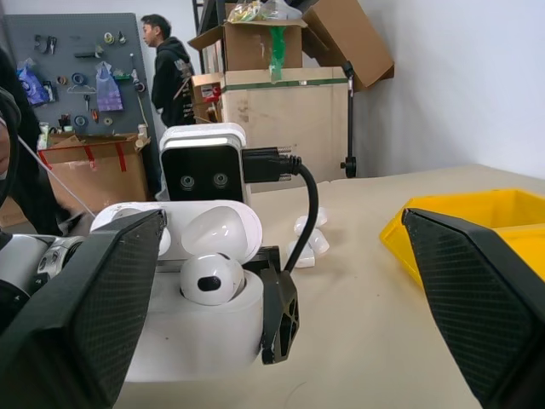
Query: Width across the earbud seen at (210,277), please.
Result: 2.2 cm wide.
